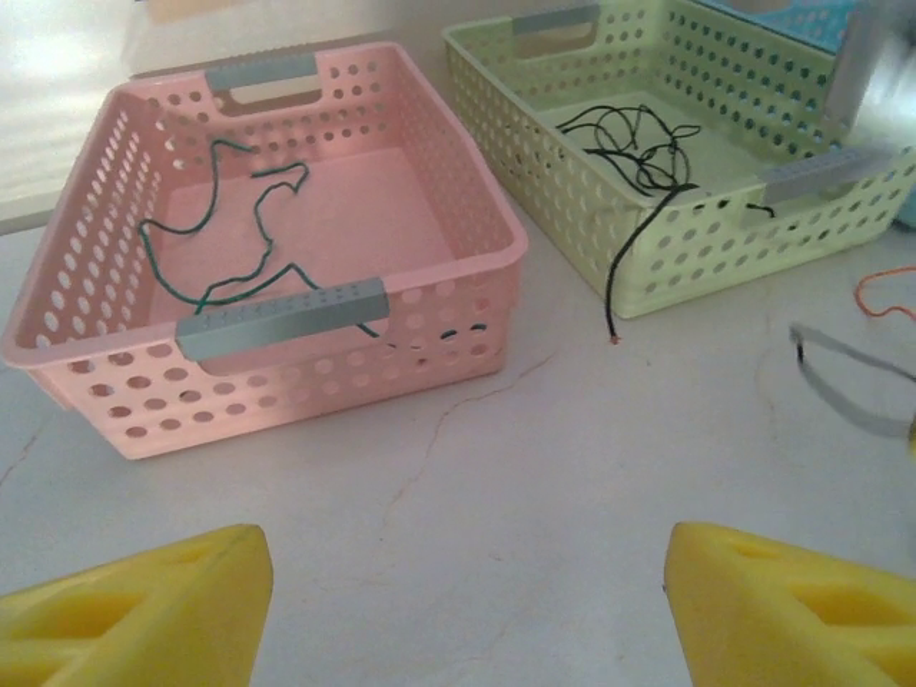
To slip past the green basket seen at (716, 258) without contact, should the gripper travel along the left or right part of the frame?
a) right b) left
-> b)
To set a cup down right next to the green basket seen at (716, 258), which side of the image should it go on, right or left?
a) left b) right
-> b)
